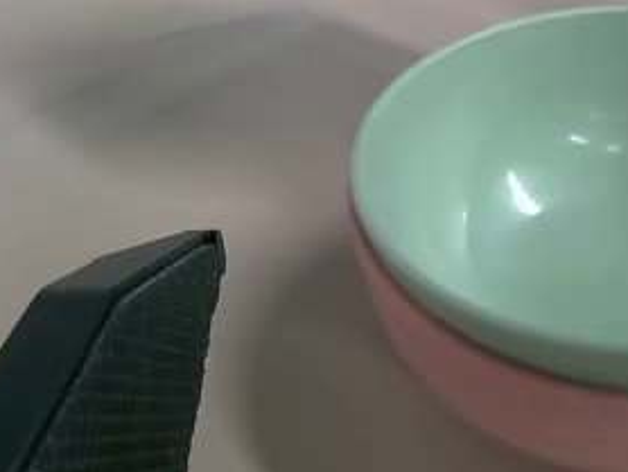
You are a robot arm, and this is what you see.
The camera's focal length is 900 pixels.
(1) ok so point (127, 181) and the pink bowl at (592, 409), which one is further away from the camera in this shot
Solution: point (127, 181)
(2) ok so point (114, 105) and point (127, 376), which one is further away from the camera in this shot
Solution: point (114, 105)
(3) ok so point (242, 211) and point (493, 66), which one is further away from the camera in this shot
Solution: point (242, 211)
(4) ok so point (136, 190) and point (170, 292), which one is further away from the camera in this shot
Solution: point (136, 190)
